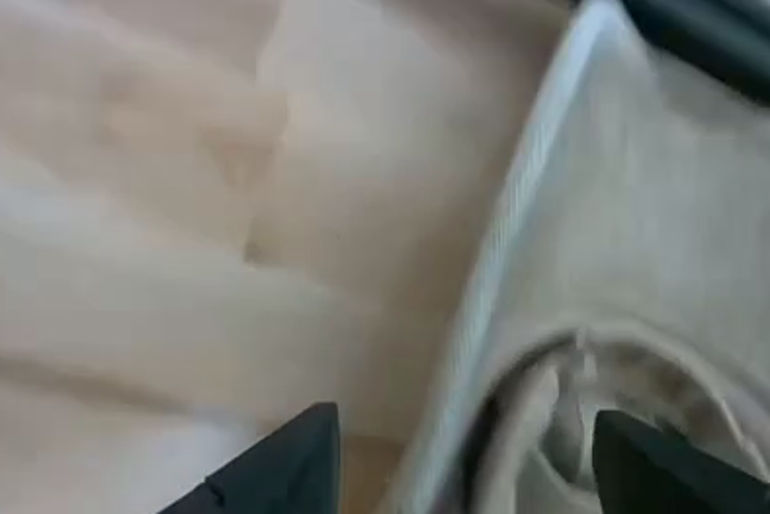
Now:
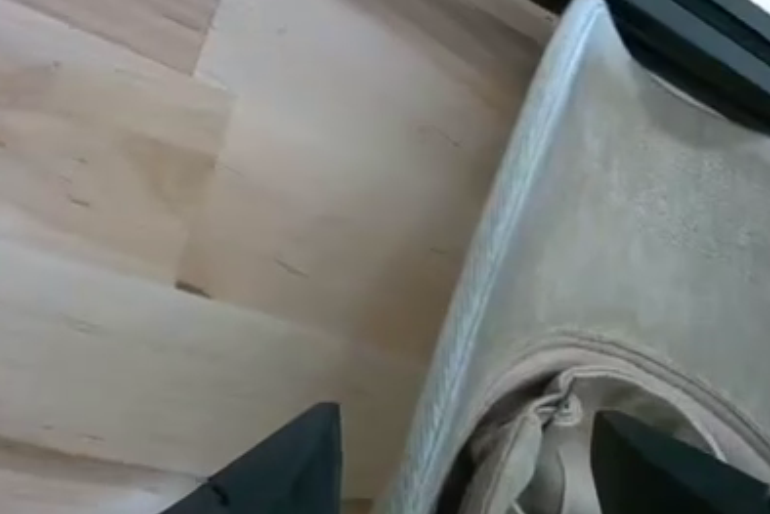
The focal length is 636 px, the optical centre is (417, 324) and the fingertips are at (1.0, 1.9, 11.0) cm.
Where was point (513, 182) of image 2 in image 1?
[527, 166]
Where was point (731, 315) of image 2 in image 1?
[743, 286]
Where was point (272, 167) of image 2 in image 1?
[323, 153]
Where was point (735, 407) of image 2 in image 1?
[746, 370]
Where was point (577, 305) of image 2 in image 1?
[595, 276]
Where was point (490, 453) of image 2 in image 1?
[512, 401]
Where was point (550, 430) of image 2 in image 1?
[567, 383]
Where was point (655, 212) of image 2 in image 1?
[669, 190]
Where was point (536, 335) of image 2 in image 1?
[555, 301]
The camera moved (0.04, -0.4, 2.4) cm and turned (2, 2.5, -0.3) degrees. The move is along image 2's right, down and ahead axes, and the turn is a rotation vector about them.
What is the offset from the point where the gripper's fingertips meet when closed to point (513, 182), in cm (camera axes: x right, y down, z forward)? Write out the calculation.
Same point in image 1: (527, 166)
Lens distortion: small
With the camera's turn undone = (527, 166) rotated by (-2, -2.5, 0.3) degrees = (499, 191)
Shift in x = 499 - 513 = -14 px
Pixels from centre = 499 - 417 = 82 px
Depth = (focal length * move right - pixels from centre * move ahead) / shift = (636 * 0.04 - 82 * 2.4) / (-14) = (25.44 - 196.8) / (-14) = -171.36 / (-14) = 12.2 cm
Right of the camera = (x - centre x) * depth / focal length = (513 - 417) * 12.2 / 636 = 1.8 cm
Down from the camera = (y - centre y) * depth / focal length = (182 - 324) * 12.2 / 636 = -2.7 cm
From the fingertips = (right, down, depth) - fingertips = (1.8, -2.7, 12.2) - (1.0, 1.9, 11.0) = (0.8, -4.6, 1.2) cm
Between the fingers? no
